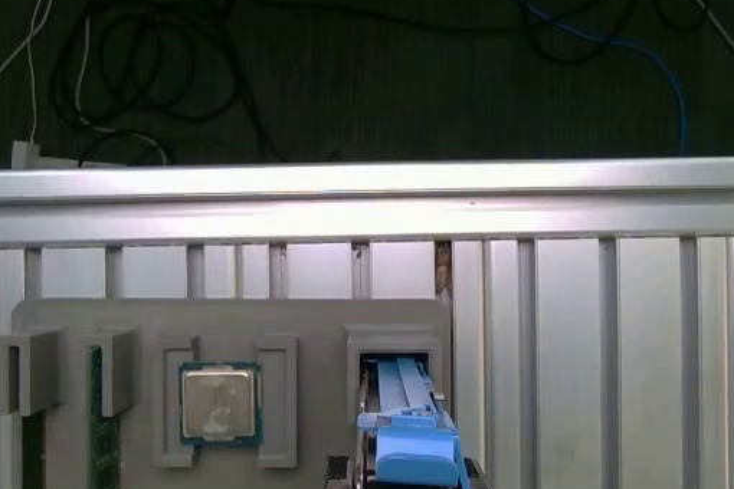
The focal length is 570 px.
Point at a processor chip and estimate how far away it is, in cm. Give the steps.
Position in the image: (219, 401)
Edges: (219, 364), (219, 442)
Span in the image = 442 − 364 = 78 px
Real span ≈ 3.6 cm
Depth = focal length × real span / span in the image = 570 × 3.6 / 78 = 26.3 cm
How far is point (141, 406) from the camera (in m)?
0.27
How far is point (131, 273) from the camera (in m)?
0.28
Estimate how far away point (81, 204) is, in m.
0.28
